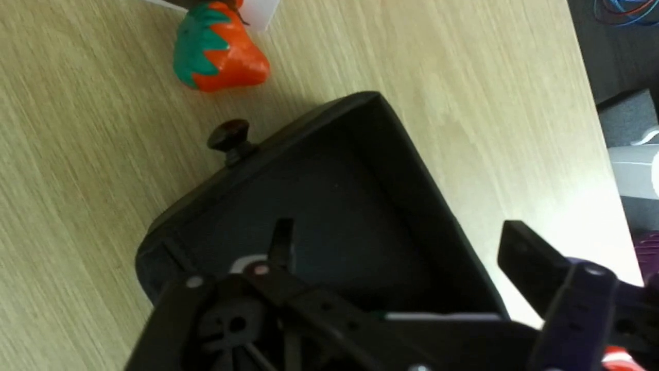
[request] distance from camera to the table located at x=103, y=165?
[reply] 8.1 inches
[request] Estimate how far from the lens the strawberry located at x=221, y=49 is.
[reply] 7.2 inches
[request] how far away is the little knob located at x=229, y=134 from the camera in this shot
[reply] 7.3 inches
[request] Range to the spot at x=18, y=291?
[reply] 7.8 inches
[request] The spot at x=308, y=152 is how far from the camera?
[reply] 9.2 inches
